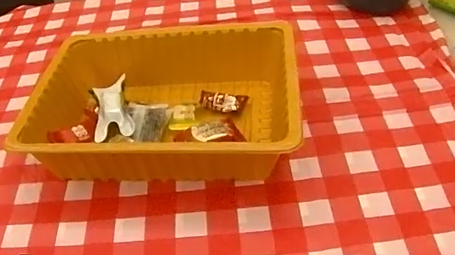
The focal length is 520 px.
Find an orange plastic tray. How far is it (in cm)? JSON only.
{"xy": [175, 63], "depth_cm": 60.3}
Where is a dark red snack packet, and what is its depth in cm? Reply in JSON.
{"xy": [225, 104], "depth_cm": 55.5}
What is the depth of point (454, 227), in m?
0.405
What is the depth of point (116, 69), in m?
0.619
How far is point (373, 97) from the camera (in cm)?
55.3
